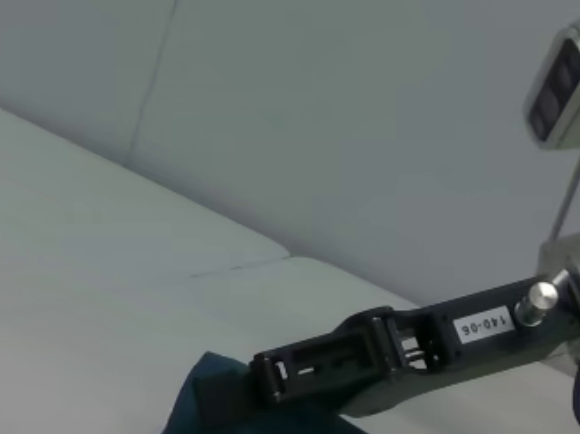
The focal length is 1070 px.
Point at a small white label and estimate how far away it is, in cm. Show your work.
Pixel: (494, 321)
Opposite edges: (457, 332), (510, 317)
Apparent size = √((510 - 457)² + (332 - 317)²) = 55 px
Actual size ≈ 2.4 cm
Depth = focal length · actual size / apparent size = 1070 · 2.4 / 55 = 46.7 cm
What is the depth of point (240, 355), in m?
0.647
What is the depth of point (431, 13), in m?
0.879
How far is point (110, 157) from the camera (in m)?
1.038
